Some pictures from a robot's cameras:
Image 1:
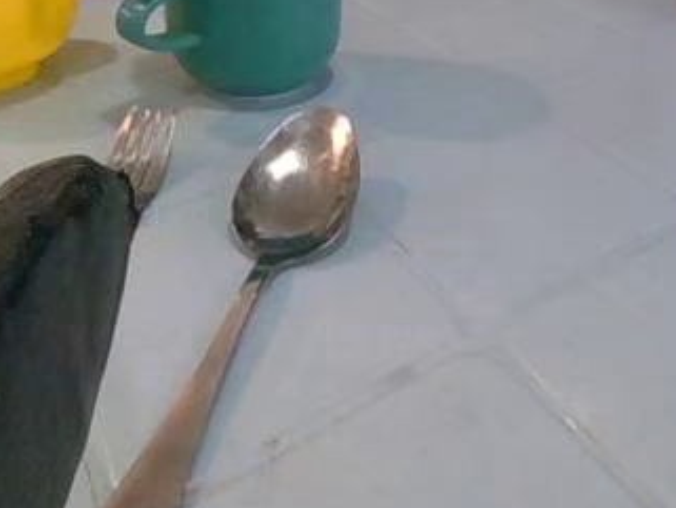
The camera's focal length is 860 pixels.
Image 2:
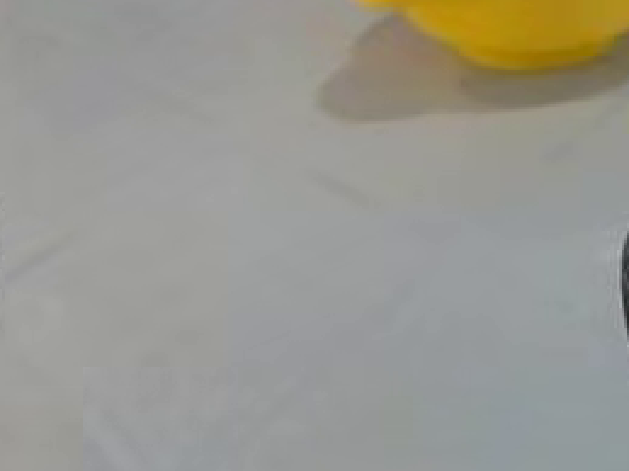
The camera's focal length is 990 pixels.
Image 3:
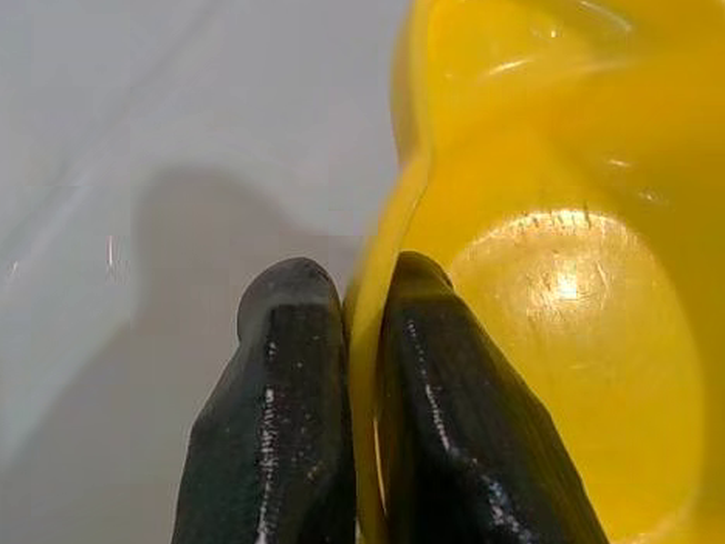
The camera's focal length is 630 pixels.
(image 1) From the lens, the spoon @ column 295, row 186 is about 25.5 cm away.
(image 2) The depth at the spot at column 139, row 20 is 45.7 cm.
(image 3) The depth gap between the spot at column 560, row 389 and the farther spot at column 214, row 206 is 3.2 cm.
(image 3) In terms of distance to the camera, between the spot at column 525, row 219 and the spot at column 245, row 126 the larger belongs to the spot at column 245, row 126.
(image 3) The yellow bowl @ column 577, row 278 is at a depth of 13.8 cm.
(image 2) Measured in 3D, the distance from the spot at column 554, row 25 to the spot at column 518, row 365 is 12.9 cm.
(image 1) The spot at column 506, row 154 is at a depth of 31.8 cm.
